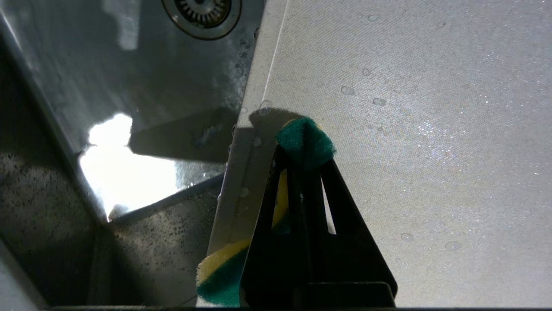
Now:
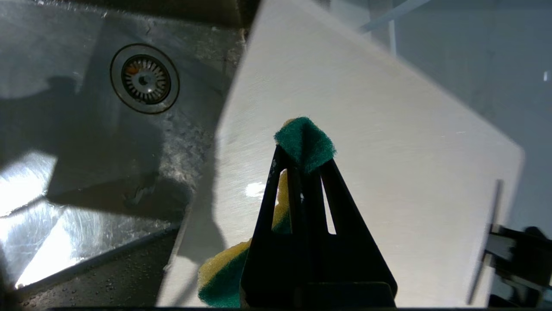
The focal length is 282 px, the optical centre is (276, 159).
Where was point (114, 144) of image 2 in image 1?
[175, 79]
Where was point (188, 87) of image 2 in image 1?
[252, 0]
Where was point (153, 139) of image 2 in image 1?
[216, 70]
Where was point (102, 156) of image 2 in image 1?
[165, 93]
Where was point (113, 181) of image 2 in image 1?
[178, 119]
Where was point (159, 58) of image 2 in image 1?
out of view
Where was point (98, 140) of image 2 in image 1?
[159, 75]
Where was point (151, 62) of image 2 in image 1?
out of view
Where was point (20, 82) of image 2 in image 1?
[71, 15]
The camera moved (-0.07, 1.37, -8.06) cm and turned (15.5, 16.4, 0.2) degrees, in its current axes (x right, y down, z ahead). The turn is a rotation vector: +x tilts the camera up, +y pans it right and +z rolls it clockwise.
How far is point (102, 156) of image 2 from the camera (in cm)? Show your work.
Same point in image 1: (165, 93)
Lens distortion: small
Corrected for the turn = (165, 93) rotated by (-15.5, -16.4, -0.2) degrees = (61, 167)
Parallax in x = 61 - 102 = -41 px
Pixels from centre = 61 - 276 = -215 px
Depth = (focal length * move right - pixels from centre * move ahead) / parallax = (282 * (-0.07) - (-215) * (-8.06)) / (-41) = (-19.74 - 1732.9) / (-41) = -1752.64 / (-41) = 42.7 cm
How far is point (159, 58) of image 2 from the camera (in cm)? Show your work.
Same point in image 1: out of view, so can't triangulate
Estimated depth ≈ 50.5 cm
